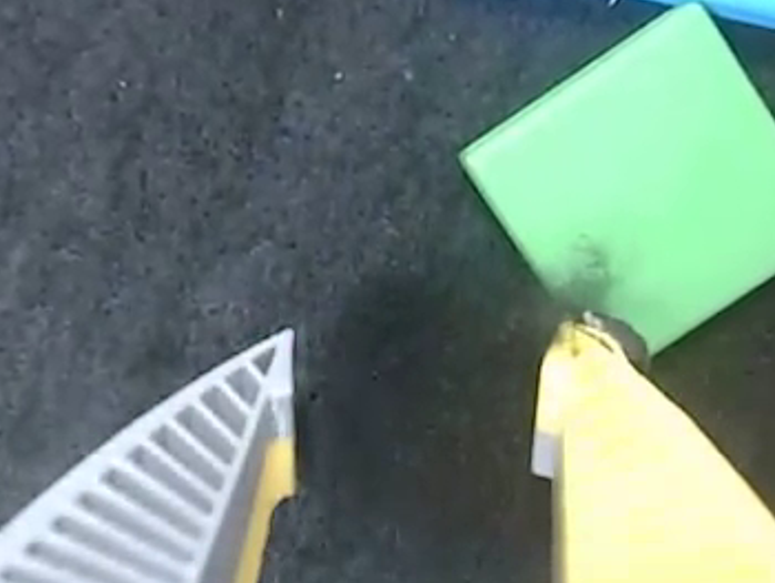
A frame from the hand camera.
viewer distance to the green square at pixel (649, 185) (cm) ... 13
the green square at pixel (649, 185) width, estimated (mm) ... 35
